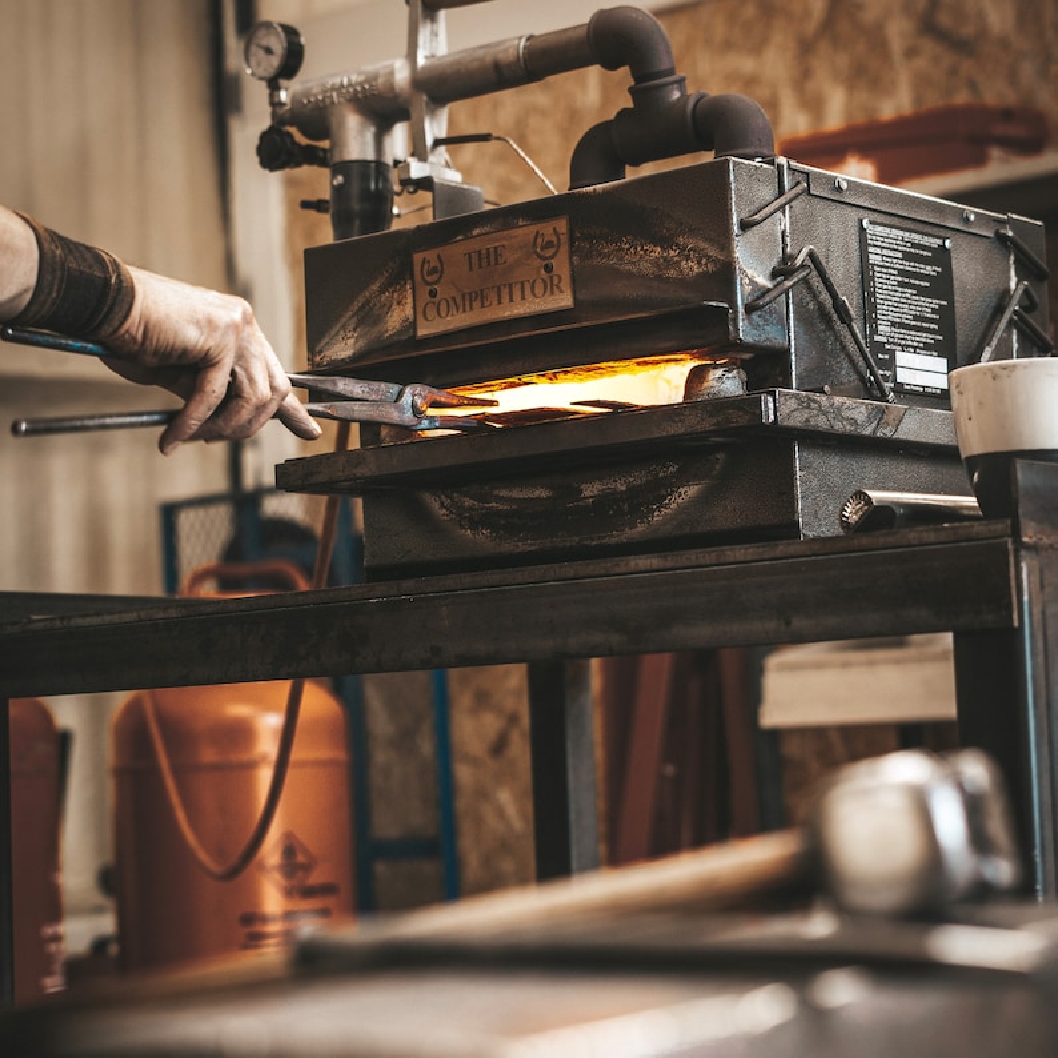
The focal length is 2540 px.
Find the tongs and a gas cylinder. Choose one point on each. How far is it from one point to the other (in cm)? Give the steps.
Tongs: at (391, 403), depth ~ 197.2 cm
Gas cylinder: at (35, 848), depth ~ 348.5 cm
Difference across the image ~ 78.3 cm
Depth difference = 348.5 - 197.2 = 151.3 cm
Straight-line distance = sqrt(difference across the image**2 + depth difference**2) = sqrt(78.3**2 + 151.3**2) = 170.4 cm
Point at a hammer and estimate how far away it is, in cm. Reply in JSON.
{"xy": [841, 850], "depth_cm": 118.1}
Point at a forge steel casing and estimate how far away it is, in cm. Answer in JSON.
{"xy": [666, 292], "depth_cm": 194.3}
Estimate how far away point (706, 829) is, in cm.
384.2
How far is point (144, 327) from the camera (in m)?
1.98
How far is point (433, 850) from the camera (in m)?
4.11
